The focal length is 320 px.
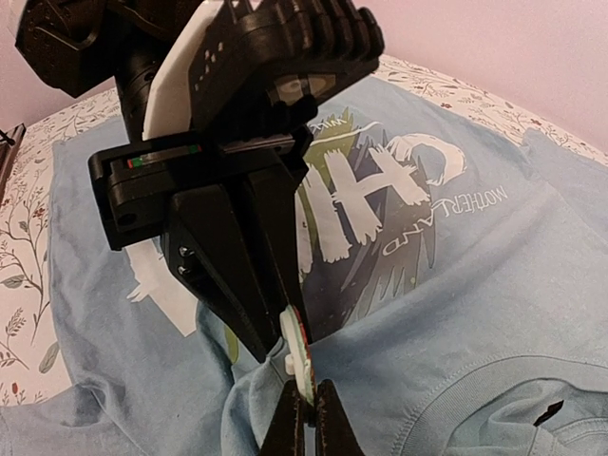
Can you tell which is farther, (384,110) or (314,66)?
(384,110)

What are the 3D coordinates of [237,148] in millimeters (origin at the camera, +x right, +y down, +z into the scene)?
(-27, -30, 123)

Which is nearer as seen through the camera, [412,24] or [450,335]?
[450,335]

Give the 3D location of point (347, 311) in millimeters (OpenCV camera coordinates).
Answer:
(23, 47, 176)

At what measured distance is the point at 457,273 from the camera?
192mm

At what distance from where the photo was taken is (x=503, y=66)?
42.2 cm

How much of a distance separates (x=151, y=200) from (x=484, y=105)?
0.465 m

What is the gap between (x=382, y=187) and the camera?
0.843 ft

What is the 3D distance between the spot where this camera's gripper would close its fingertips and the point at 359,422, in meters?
0.058

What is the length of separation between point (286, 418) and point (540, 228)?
248mm

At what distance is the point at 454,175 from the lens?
0.881 ft

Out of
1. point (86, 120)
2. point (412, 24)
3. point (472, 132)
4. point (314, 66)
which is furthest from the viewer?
point (412, 24)

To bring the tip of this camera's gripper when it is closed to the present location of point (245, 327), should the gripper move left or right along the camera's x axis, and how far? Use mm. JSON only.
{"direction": "left", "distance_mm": 26}

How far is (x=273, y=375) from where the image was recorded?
10.5cm

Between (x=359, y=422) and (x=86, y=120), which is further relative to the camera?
(x=86, y=120)

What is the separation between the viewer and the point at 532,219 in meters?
0.225

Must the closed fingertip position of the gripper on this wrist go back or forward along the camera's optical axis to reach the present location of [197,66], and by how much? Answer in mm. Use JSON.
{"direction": "back", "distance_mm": 21}

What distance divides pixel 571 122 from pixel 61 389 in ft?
2.140

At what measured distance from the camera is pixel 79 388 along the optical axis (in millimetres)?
135

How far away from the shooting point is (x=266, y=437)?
0.206 ft

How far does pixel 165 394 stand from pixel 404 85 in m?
0.479

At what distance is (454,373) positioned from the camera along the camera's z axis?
0.143 m

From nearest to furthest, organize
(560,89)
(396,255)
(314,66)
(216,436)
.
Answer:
(314,66) < (216,436) < (396,255) < (560,89)

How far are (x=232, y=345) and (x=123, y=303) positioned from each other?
82mm

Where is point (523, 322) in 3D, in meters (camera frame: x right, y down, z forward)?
(0.132, 0.058, 0.160)

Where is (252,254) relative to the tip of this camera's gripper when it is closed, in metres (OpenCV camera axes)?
(-0.022, -0.042, 0.031)

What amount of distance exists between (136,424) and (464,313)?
188mm
